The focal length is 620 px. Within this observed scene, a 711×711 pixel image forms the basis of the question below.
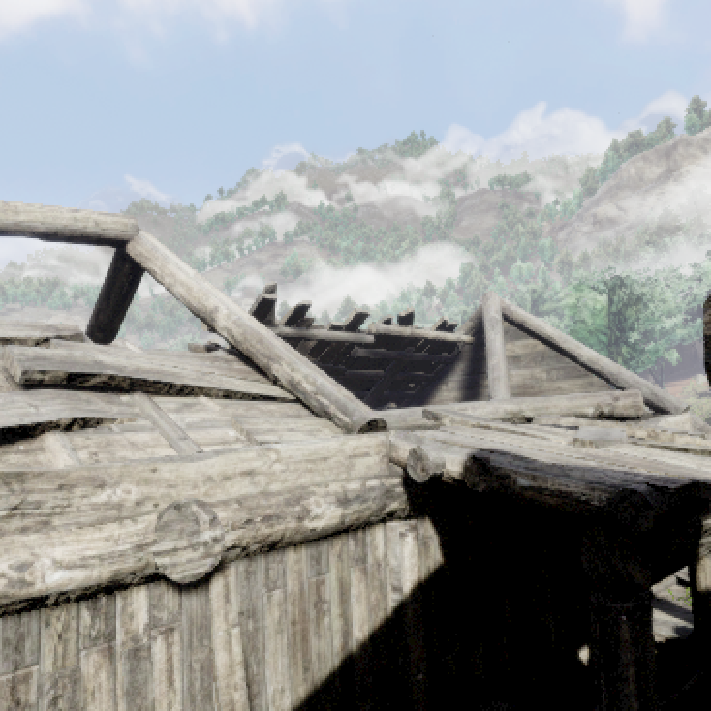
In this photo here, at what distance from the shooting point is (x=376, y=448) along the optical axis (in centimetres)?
581

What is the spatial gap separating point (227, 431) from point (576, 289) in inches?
1321

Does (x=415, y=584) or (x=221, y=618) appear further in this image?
(x=415, y=584)

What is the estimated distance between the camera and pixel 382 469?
5789mm

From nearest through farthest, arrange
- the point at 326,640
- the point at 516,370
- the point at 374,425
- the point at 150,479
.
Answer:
the point at 150,479 → the point at 326,640 → the point at 374,425 → the point at 516,370

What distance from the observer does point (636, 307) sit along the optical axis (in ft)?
109

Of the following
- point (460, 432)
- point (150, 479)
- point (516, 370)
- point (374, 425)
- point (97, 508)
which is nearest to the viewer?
point (97, 508)

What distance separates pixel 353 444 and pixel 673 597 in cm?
750

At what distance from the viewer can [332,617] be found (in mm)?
5121

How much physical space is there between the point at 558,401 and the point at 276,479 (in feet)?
17.6

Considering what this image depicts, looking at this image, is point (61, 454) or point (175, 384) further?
point (175, 384)

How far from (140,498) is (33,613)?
943mm

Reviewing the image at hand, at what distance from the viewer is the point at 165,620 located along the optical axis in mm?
4104

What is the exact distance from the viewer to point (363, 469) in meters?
5.62

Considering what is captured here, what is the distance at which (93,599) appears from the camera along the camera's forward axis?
382 centimetres

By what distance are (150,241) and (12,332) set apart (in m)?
3.62

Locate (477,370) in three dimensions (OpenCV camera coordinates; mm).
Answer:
(3143, 470, 16025)

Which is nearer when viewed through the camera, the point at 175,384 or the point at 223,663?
the point at 223,663

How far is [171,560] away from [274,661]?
1.31 metres

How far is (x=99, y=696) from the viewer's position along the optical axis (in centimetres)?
370

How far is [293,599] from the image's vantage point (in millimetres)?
4889

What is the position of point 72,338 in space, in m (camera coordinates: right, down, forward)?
(-2.63, -0.13, 5.91)

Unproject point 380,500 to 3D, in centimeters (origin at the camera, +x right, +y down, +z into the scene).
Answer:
(23, 135, 557)
